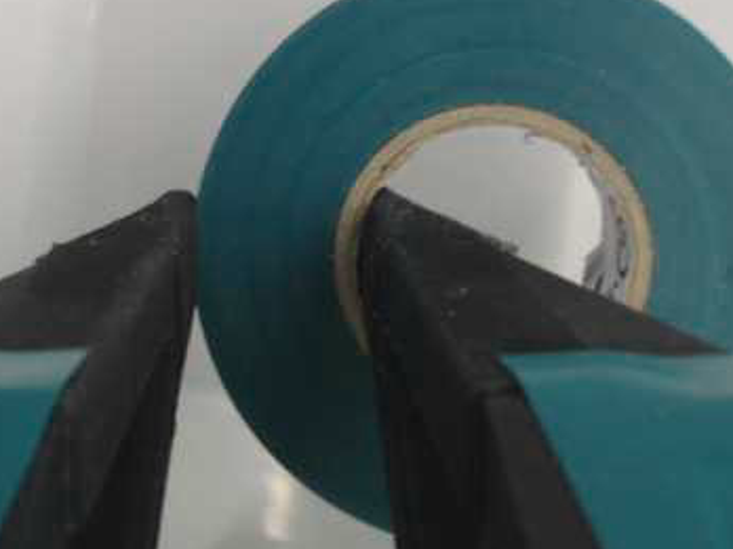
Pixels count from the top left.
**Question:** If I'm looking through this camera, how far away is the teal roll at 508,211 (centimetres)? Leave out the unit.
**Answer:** 20.6

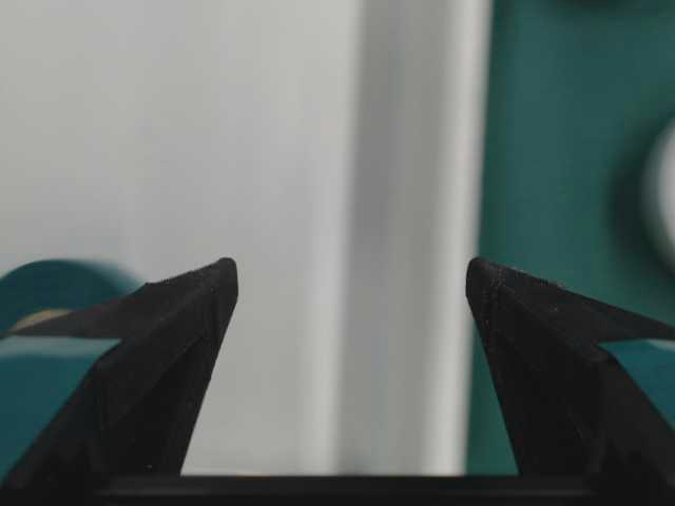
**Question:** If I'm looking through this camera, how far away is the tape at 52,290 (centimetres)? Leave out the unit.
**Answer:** 23.0

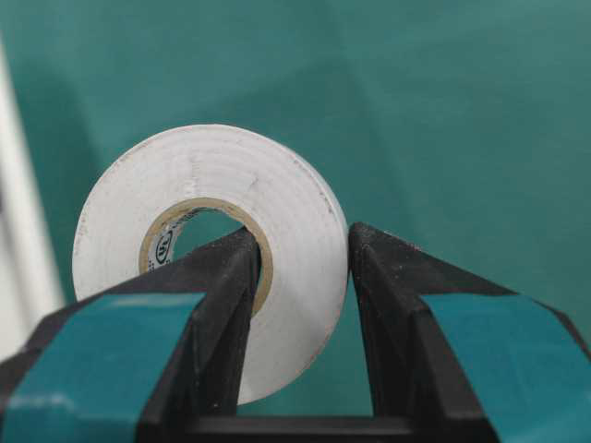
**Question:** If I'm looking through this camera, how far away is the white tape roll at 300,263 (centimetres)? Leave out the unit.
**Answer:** 13.9

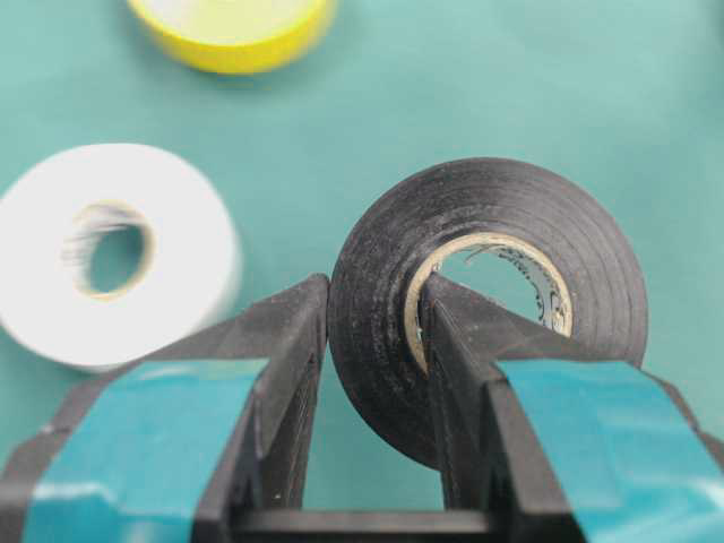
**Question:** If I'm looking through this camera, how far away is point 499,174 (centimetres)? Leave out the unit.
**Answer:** 14.4

